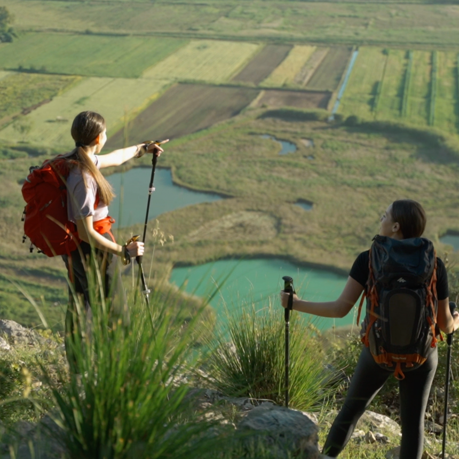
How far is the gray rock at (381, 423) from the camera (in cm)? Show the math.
Edge pixels: (357, 421), (401, 433)
Physical span ≈ 34.2 cm
Span in the image = sqrt((401 - 357)^2 + (433 - 421)^2) = 46 px
Focal length ≈ 680 px
Distance = focal length * physical span / span in the image = 680 * 34.2 / 46 = 505.6 cm
